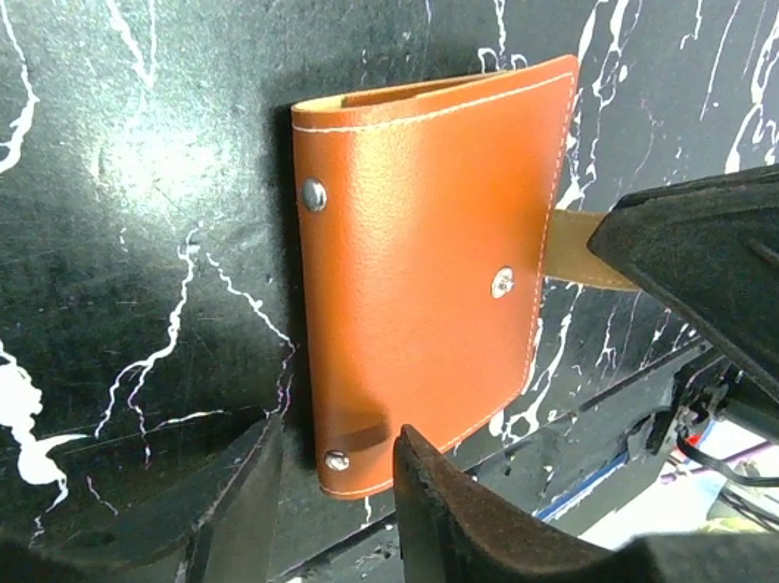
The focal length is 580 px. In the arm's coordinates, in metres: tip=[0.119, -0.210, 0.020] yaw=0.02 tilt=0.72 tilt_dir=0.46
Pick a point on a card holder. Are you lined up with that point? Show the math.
Card holder: at (417, 273)
Where the gripper would land if it went straight down: (332, 430)
Offset right in the picture ≈ 0.019 m
Offset up in the picture ≈ 0.042 m
Picture right, in the arm's axes = (cos(yaw), sin(yaw)) = (cos(0.02), sin(0.02)) = (1.000, 0.020)
Picture up, in the arm's axes = (-sin(yaw), cos(yaw)) = (-0.020, 1.000)
Move = offset right × picture right + offset up × picture up = 0.019 × (1.000, 0.020) + 0.042 × (-0.020, 1.000) = (0.018, 0.042) m
Target = tip + move = (0.119, -0.210) + (0.018, 0.042) = (0.137, -0.168) m
Length of the move = √(0.018² + 0.042²) = 0.046 m
Lined up (within 0.02 m)? 0.046 ≥ 0.02, so no
